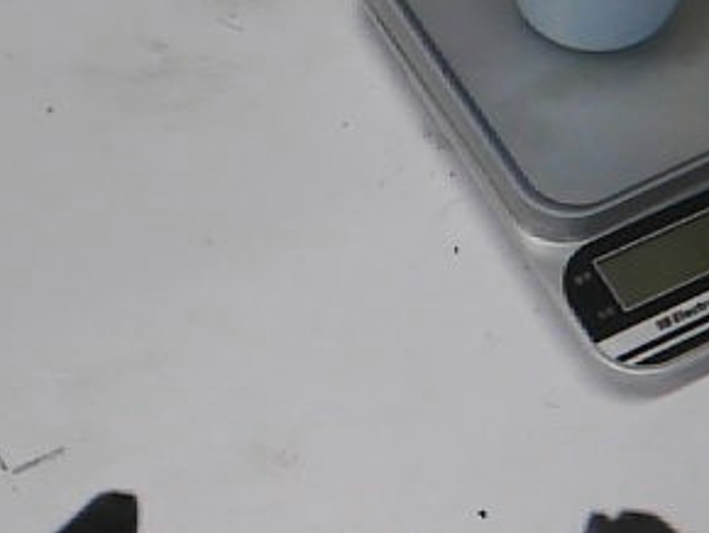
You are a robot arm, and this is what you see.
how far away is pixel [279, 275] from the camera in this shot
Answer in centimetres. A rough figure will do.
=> In this image, the depth of pixel [279, 275] is roughly 42 cm.
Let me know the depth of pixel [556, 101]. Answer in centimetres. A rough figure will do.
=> In camera coordinates, pixel [556, 101] has a depth of 40 cm.
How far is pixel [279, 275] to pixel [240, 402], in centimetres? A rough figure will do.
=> Pixel [279, 275] and pixel [240, 402] sit about 5 cm from each other.
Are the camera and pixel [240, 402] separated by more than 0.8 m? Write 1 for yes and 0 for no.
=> 0
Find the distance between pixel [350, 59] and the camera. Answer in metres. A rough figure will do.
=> The z-distance from the camera to pixel [350, 59] is 0.46 m.
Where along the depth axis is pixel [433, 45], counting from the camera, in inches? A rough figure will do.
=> The range from the camera to pixel [433, 45] is 16 in.
